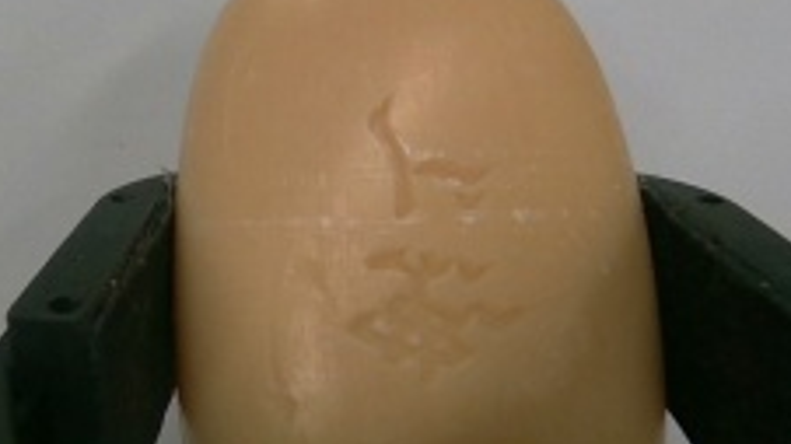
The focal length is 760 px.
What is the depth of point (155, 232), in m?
0.085
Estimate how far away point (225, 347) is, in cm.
7.8
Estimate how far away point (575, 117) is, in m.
0.085
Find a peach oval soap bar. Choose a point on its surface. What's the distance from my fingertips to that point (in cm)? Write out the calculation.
Where the fingertips would meet: pixel (390, 236), depth: about 11.4 cm
Peach oval soap bar: pixel (421, 337), depth: about 7.5 cm
Ahead = object depth - fingertip depth = 7.5 - 11.4 = -3.9 cm
Right of the fingertips: about 0.0 cm
Down from the fingertips: about 0.8 cm
Total distance = sqrt(ahead^2 + right^2 + down^2) = sqrt((-3.9)^2 + 0.0^2 + 0.8^2) = 4.0 cm
